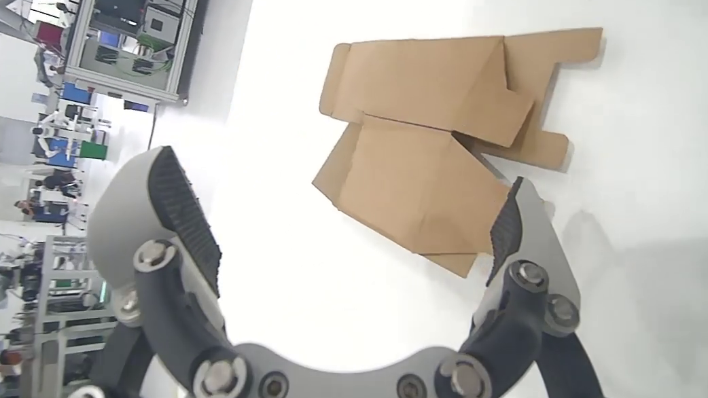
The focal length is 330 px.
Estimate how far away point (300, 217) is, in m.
0.360
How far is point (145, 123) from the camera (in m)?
4.066
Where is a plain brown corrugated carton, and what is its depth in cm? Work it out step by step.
Position in the image: (409, 181)
Edge pixels: (389, 238), (450, 132)
Span in the image = √((450 − 389)² + (238 − 132)²) = 122 px
Real span ≈ 8.0 cm
Distance = focal length × real span / span in the image = 330 × 8.0 / 122 = 21.6 cm
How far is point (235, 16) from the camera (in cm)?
238.8
